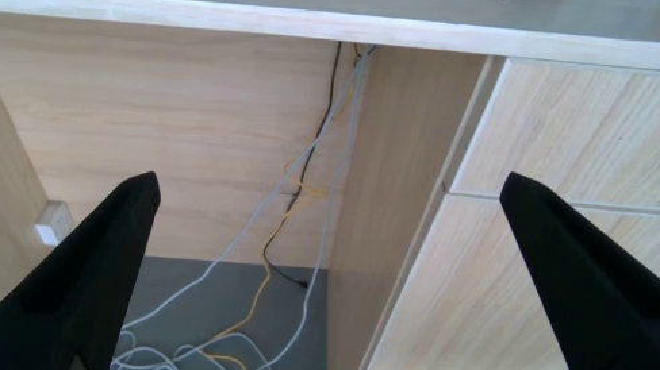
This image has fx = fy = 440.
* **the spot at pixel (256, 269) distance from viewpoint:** 48in
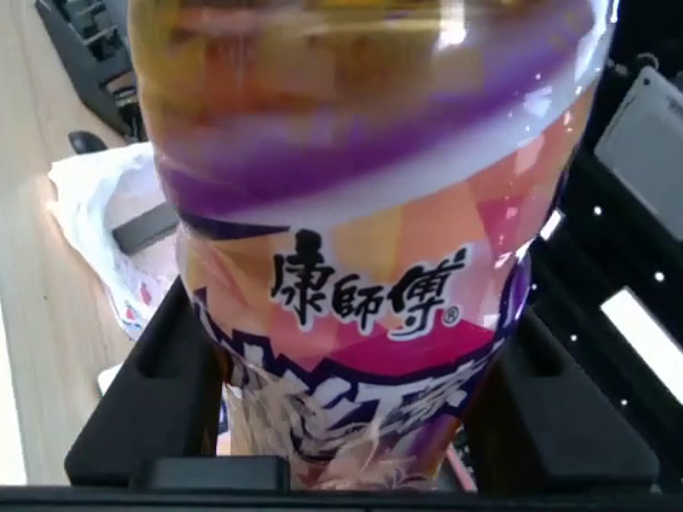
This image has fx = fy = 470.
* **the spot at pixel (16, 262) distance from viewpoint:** 14in
